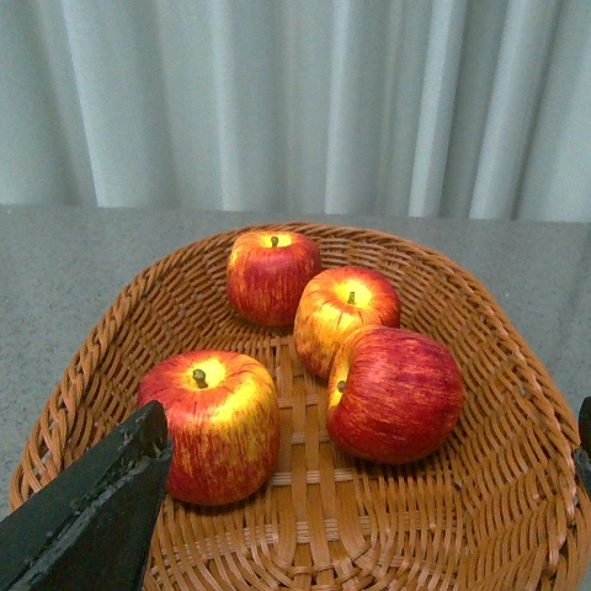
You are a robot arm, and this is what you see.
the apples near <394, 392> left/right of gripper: Right
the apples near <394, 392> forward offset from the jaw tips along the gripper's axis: 10.1 centimeters
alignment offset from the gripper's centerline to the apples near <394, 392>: Right 2.6 centimeters; down 8.1 centimeters
